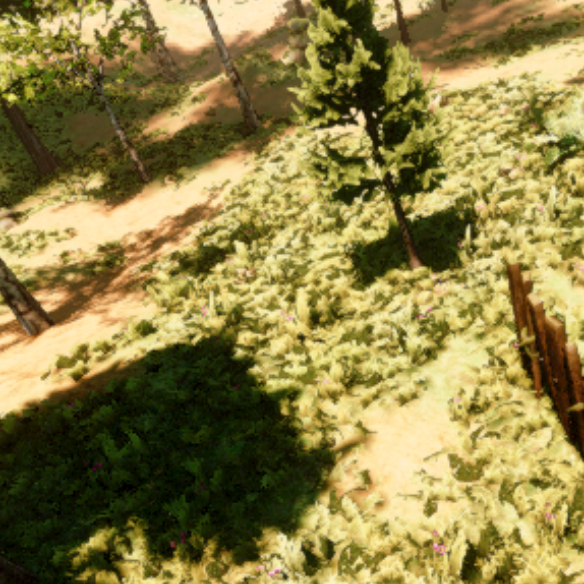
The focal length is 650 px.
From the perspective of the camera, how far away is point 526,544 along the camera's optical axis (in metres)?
4.80

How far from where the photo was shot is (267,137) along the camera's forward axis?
18.9m

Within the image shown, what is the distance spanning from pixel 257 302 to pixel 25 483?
365 cm

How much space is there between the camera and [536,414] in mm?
5772

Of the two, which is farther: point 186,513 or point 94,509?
point 94,509

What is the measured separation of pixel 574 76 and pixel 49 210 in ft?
45.3

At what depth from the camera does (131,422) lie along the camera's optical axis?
7.12 m

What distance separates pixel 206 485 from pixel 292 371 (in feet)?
5.55

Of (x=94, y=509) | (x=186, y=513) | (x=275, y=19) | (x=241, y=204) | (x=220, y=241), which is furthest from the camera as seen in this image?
(x=275, y=19)

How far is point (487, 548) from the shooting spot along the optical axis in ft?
15.5

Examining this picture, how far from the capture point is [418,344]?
22.8 feet

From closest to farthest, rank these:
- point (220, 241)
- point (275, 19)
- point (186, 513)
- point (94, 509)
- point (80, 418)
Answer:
point (186, 513) < point (94, 509) < point (80, 418) < point (220, 241) < point (275, 19)

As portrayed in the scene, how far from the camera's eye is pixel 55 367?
9.35 metres

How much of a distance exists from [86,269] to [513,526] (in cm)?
1204

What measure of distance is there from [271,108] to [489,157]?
11096 millimetres

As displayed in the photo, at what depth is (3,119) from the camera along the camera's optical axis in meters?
27.3

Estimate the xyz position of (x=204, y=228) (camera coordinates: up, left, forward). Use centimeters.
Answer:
(119, 172, 1493)

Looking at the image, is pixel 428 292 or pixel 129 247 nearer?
pixel 428 292

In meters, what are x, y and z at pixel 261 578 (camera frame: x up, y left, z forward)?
(-2.26, 0.24, 4.93)

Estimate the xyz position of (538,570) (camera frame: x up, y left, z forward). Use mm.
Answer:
(-2103, -1850, 4416)

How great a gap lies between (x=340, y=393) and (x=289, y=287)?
9.06 feet

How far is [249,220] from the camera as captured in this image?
40.8 ft
